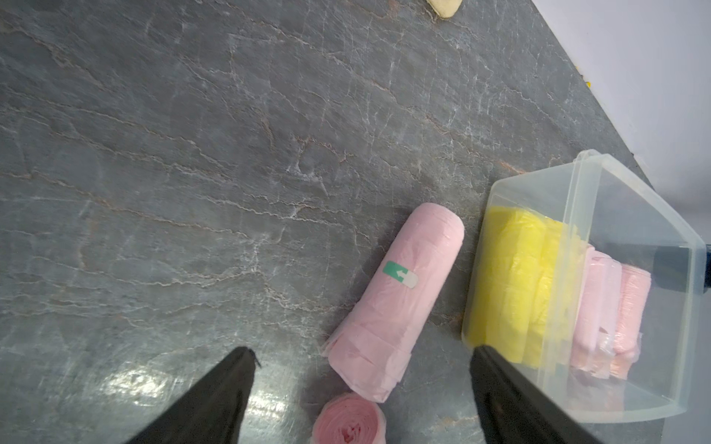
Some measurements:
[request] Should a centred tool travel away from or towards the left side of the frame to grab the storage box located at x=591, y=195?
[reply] away from
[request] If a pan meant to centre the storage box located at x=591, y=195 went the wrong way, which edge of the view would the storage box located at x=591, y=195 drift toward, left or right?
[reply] right
